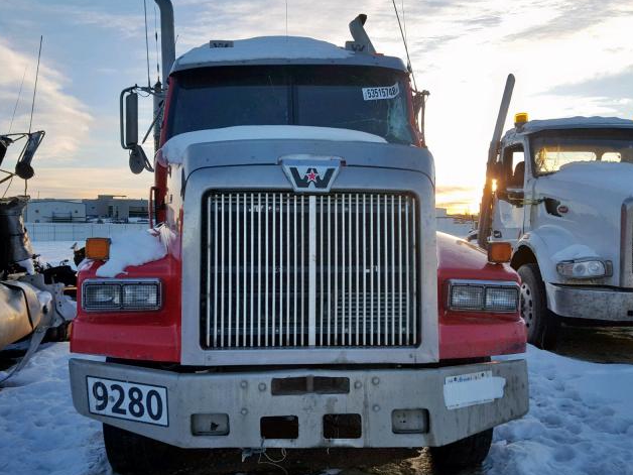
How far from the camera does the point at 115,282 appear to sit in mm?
3206

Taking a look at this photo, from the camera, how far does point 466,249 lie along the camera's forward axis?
3812mm

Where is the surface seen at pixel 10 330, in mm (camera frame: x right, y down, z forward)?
(-2961, 897, 5854)

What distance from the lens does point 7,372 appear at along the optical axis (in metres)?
6.12

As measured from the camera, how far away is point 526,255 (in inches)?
302

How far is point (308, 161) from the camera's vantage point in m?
3.11

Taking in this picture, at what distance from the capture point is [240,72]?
191 inches

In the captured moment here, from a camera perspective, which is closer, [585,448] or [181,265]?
[181,265]

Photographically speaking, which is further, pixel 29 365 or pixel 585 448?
pixel 29 365

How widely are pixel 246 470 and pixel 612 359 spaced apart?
4.76m

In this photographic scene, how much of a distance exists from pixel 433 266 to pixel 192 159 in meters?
1.39

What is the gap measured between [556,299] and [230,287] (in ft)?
15.2

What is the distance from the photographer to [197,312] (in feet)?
10.0

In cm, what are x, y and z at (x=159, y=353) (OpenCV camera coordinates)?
(-81, 60, 312)

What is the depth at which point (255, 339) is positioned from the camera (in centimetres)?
311

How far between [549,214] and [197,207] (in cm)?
553

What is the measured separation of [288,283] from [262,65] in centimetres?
239

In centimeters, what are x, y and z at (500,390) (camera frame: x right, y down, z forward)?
(100, 83, 328)

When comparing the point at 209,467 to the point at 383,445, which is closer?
the point at 383,445

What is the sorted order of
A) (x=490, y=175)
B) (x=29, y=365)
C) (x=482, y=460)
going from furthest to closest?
(x=490, y=175) → (x=29, y=365) → (x=482, y=460)

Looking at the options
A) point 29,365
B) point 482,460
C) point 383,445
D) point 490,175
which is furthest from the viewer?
point 490,175

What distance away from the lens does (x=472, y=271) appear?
3.40 metres

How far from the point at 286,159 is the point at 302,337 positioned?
92 centimetres
